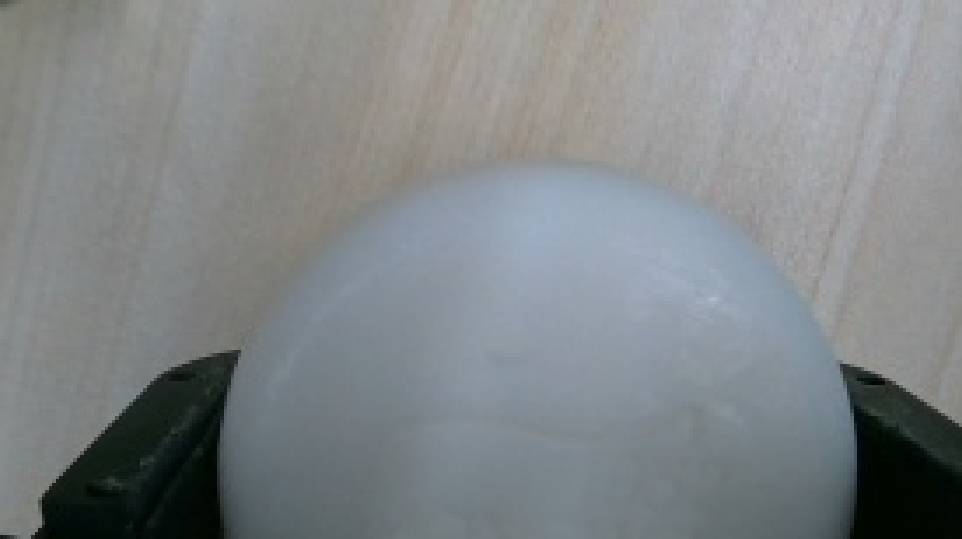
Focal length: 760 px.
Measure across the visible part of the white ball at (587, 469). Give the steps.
True span ≈ 6.3 cm
Edges: (222, 469), (851, 469)
Span in pixels = 851 - 222 = 629 px
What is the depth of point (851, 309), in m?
0.119
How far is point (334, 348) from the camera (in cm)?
7.2
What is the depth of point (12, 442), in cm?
12.2
